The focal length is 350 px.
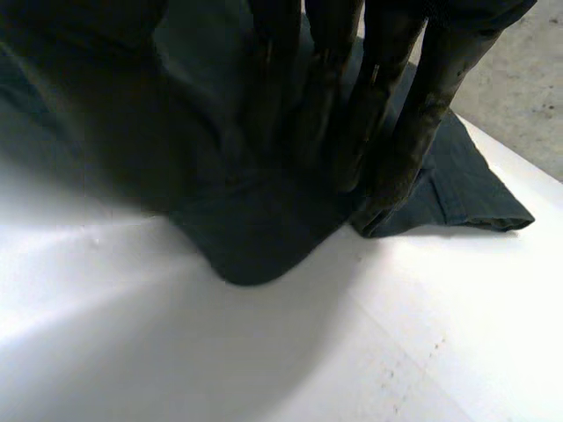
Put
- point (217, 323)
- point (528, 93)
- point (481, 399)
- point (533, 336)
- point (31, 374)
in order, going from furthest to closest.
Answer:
point (528, 93), point (533, 336), point (481, 399), point (217, 323), point (31, 374)

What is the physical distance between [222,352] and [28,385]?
0.167 ft

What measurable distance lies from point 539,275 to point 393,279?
0.469 feet

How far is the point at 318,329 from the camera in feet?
0.427

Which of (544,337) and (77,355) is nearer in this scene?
(77,355)

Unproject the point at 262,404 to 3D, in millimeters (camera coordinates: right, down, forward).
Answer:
(-5, 58, 102)

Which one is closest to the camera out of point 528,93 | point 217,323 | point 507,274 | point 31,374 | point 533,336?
point 31,374

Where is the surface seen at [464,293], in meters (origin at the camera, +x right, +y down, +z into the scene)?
(0.101, 0.046, 0.187)

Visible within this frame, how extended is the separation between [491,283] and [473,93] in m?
0.478

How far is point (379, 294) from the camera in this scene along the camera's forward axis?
0.159 meters

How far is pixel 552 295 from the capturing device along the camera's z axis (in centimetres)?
22.5

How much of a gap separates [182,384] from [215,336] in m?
0.018

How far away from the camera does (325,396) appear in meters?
0.111

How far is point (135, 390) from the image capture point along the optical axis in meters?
0.095

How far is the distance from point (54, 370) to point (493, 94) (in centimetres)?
65.5

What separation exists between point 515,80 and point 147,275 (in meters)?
0.622

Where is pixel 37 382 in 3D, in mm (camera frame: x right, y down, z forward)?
(-62, 45, 89)

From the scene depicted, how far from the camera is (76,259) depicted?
0.115 m

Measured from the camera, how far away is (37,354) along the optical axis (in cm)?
9.3

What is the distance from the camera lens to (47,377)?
0.297 feet

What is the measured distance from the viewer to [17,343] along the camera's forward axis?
0.307ft

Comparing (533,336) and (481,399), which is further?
(533,336)

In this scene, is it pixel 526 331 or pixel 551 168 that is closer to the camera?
pixel 526 331
